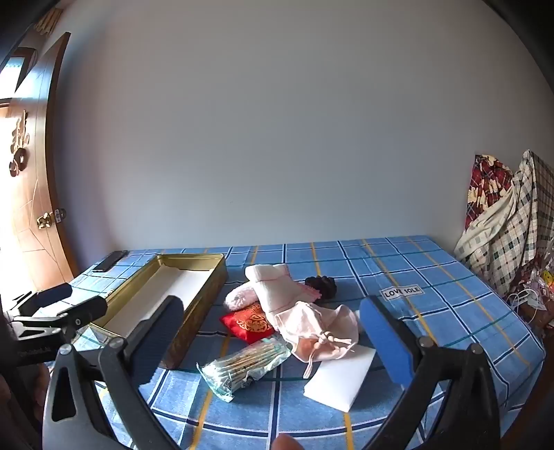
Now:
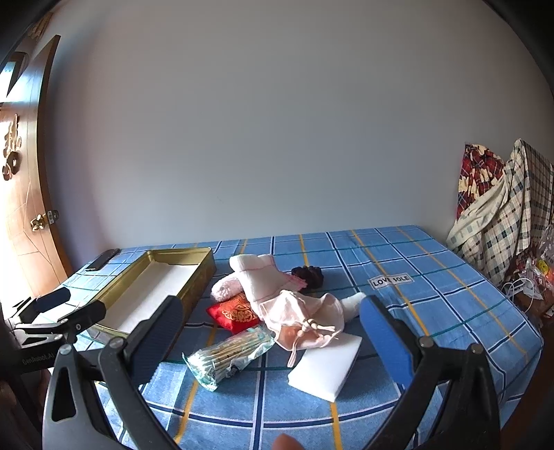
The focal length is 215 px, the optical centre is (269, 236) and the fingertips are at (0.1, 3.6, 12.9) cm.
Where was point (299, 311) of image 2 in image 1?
[316, 323]
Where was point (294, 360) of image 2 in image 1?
[310, 372]
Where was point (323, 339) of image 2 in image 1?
[339, 351]
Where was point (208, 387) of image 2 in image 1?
[224, 398]
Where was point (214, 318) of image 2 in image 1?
[228, 328]
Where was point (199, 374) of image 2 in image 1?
[215, 384]
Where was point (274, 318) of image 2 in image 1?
[290, 330]
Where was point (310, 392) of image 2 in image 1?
[325, 402]
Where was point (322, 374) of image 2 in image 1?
[337, 385]
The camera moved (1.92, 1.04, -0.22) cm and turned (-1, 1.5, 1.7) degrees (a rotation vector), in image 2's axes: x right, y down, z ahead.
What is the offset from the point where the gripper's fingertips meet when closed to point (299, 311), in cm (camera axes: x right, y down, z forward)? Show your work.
Match in image 1: (316, 323)
Lens distortion: too large to triangulate
Estimated depth ≈ 28.5 cm
Right of the camera ≈ 4.2 cm
Down from the camera ≈ 10.4 cm
Offset = (right, down, depth) - fingertips = (4.2, 10.4, 28.5) - (0.1, 3.6, 12.9) = (4.1, 6.8, 15.6) cm
Between the fingers? no
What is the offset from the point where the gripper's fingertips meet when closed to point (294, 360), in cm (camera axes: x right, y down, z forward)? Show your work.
Match in image 1: (310, 372)
Lens distortion: too large to triangulate
Estimated depth ≈ 23.6 cm
Right of the camera ≈ 3.1 cm
Down from the camera ≈ 15.7 cm
Offset = (right, down, depth) - fingertips = (3.1, 15.7, 23.6) - (0.1, 3.6, 12.9) = (3.0, 12.1, 10.7) cm
Between the fingers? no
